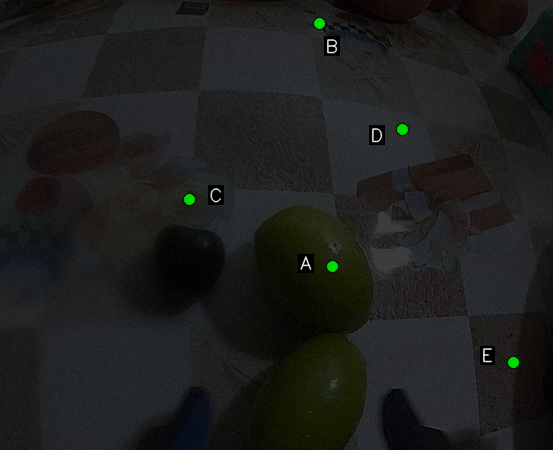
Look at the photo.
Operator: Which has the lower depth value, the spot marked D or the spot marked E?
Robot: the spot marked E
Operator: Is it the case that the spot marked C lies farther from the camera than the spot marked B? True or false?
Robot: false
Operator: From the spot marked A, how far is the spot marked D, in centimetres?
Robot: 12.2 centimetres
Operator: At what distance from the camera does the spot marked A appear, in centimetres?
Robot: 12.5 centimetres
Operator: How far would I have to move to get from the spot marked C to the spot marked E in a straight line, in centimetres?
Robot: 18.6 centimetres
